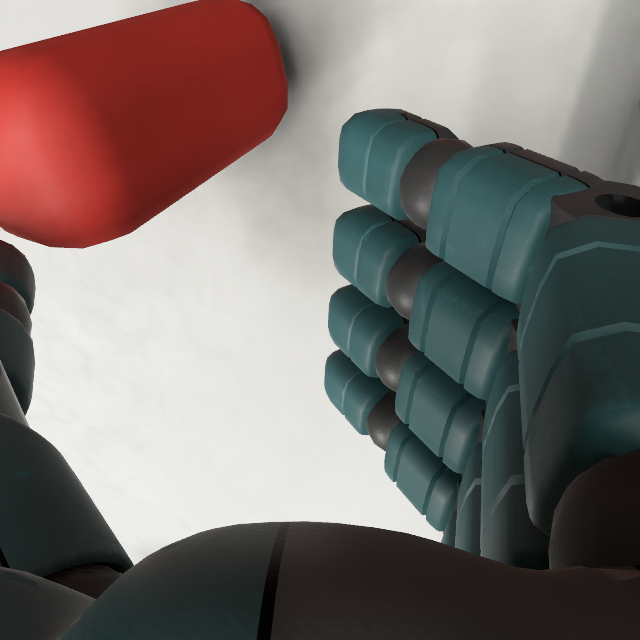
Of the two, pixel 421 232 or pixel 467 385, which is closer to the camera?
pixel 467 385

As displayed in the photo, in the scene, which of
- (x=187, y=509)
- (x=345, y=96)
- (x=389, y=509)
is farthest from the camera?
(x=187, y=509)

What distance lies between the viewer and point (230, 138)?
19.7cm

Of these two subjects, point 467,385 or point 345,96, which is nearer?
point 467,385

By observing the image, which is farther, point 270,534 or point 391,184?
point 391,184

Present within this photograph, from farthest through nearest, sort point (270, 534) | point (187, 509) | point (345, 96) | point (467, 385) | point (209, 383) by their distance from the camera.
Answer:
point (187, 509) → point (209, 383) → point (345, 96) → point (467, 385) → point (270, 534)

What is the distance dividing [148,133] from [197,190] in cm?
14.3

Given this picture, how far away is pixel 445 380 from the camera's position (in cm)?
13.8

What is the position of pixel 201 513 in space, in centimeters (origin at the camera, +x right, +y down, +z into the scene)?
(-11.7, 19.1, 51.4)

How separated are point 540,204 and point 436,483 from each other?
88mm

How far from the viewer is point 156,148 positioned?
16.3 cm

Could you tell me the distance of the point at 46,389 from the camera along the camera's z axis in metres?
0.46

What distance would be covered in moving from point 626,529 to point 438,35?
0.750ft

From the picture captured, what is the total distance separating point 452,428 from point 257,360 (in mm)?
247

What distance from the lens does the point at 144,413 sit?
17.33 inches

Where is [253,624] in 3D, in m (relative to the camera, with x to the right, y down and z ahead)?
(-0.004, 0.017, 0.028)

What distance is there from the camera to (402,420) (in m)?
0.15

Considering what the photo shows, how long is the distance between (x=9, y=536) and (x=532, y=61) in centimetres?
24.4

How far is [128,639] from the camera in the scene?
2.9 cm

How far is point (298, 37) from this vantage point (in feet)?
0.78

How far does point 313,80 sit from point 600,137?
133mm

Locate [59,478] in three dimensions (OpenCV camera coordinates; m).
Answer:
(-0.047, 0.029, 0.095)

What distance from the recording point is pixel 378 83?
24.2 cm
